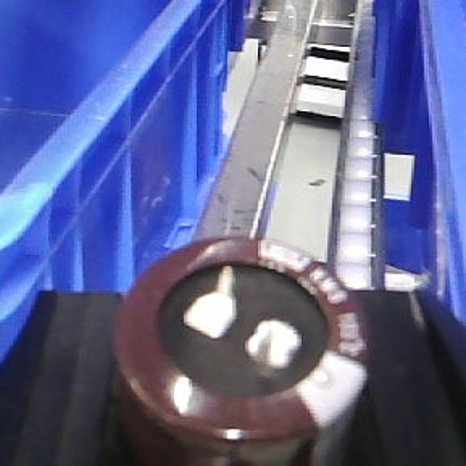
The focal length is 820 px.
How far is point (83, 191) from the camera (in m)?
0.302
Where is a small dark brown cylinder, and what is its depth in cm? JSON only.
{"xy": [241, 336], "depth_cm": 9.1}
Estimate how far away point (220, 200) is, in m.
0.556
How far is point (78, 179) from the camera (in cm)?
28.7
